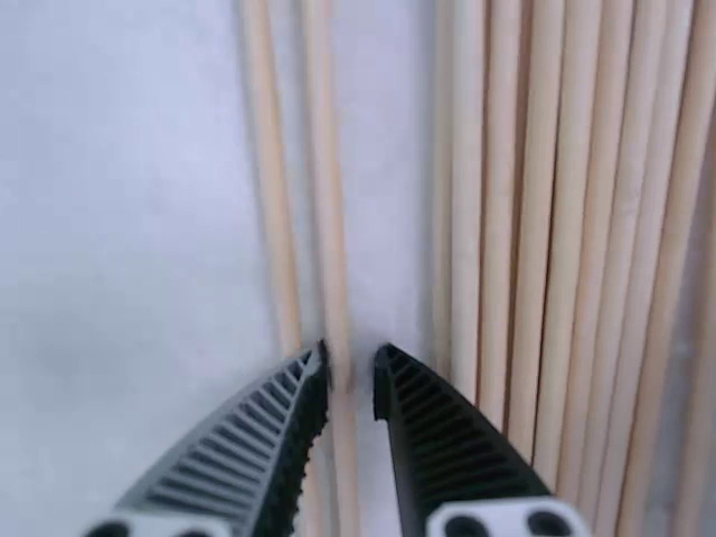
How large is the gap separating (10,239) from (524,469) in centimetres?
12.8

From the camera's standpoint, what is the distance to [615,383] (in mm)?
130

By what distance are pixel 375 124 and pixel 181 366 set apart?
80 millimetres

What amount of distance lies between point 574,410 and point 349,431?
59mm

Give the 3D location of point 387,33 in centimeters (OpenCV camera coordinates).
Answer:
(0.6, -5.2, 11.2)

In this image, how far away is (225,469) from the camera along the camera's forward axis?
0.089 meters

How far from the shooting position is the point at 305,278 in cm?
12.8

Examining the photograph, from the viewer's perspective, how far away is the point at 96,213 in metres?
0.123

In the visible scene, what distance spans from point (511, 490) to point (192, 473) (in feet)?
0.177

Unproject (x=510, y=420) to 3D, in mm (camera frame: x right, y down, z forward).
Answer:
(41, 41, 136)

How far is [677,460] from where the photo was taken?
138 mm

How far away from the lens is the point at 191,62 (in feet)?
0.372

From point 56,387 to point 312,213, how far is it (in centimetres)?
8.5

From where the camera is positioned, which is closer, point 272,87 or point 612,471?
point 272,87

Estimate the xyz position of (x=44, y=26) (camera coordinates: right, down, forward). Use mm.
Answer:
(-70, -54, 112)

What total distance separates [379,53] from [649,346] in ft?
0.317

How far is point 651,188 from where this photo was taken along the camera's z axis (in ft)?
0.377

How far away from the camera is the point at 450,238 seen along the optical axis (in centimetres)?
12.2

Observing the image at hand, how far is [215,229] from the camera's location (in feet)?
0.406
